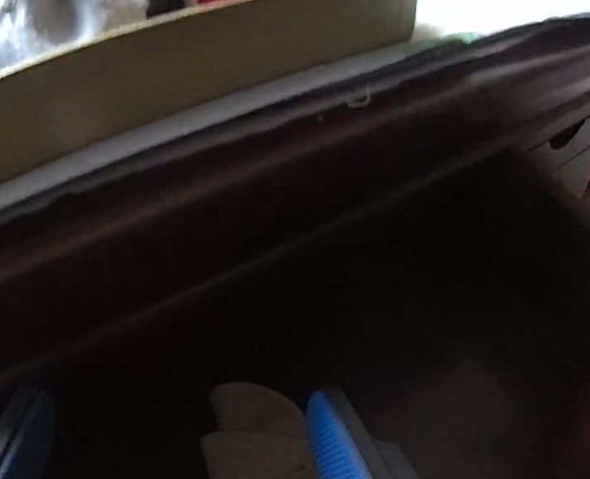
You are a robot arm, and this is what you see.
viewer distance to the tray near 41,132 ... 11.3 centimeters
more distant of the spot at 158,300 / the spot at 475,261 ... the spot at 475,261
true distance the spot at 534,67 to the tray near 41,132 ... 19.5 centimeters
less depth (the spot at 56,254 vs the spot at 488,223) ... the spot at 56,254
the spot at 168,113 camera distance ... 13.4 centimeters
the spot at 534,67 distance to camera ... 19.8 centimeters
